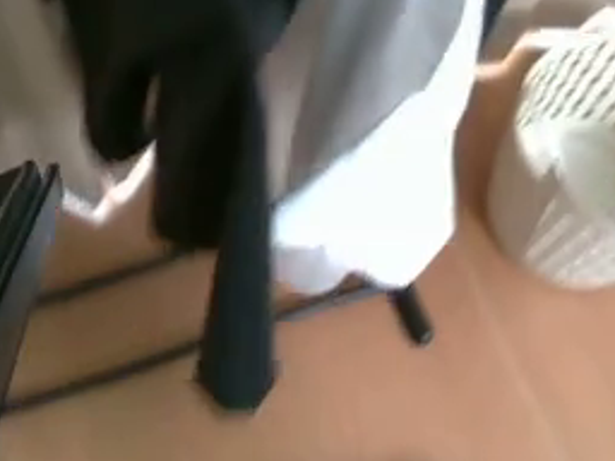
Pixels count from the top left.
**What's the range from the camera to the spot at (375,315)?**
Roughly 1.36 meters.

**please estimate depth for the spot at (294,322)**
The spot at (294,322) sits about 1.34 meters away.

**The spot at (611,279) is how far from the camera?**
It's about 1.34 meters away.

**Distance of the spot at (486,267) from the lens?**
Its depth is about 1.41 meters.

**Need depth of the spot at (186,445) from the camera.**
That's 1.24 meters.

